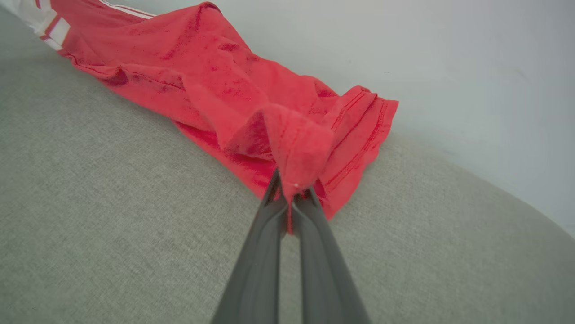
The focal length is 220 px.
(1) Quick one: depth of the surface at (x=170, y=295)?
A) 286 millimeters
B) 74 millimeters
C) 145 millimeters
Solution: C
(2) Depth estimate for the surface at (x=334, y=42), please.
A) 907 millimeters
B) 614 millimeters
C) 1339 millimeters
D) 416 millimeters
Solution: D
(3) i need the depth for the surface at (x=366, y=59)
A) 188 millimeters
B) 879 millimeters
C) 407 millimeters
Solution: C
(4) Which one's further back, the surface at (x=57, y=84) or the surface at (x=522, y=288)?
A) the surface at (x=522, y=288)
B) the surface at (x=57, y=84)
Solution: B
